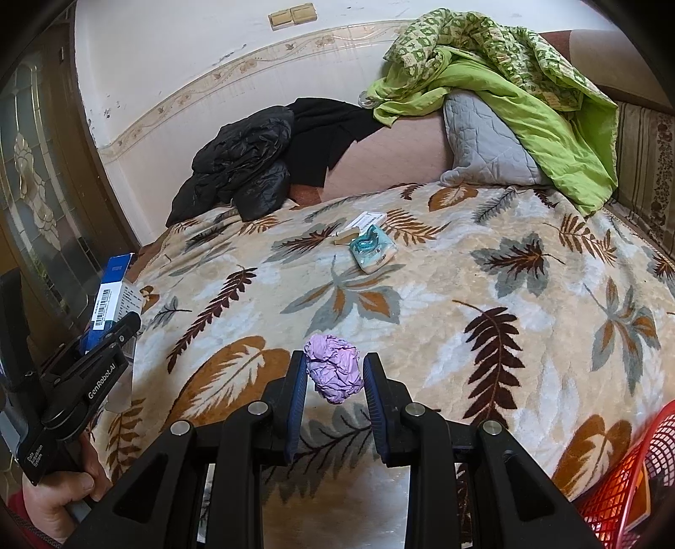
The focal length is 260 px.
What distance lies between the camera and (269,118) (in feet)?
2.040

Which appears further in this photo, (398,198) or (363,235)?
(398,198)

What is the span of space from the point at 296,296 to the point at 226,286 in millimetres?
150

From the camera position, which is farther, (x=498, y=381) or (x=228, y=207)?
(x=228, y=207)

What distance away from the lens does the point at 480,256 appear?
0.315 meters

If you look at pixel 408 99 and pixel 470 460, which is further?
pixel 408 99

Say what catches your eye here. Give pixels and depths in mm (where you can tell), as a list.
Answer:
- teal packet (373, 250): 353 mm
- red mesh basket (625, 490)
- small white carton (359, 228): 409 mm
- crumpled purple wad (334, 368): 118 mm

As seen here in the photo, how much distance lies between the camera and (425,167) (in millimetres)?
631

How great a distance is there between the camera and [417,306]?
0.938ft

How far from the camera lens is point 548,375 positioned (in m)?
0.163

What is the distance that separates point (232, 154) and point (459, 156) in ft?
2.062

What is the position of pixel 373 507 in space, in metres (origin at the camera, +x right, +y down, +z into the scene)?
(0.029, 0.156, 0.138)

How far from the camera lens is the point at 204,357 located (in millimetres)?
296

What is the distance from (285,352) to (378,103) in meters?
0.739

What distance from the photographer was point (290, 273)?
408mm

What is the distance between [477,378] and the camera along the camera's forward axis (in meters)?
0.190

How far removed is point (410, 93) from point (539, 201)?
0.479 metres

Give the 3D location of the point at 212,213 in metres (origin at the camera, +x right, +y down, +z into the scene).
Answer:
(-0.367, -0.238, 0.704)
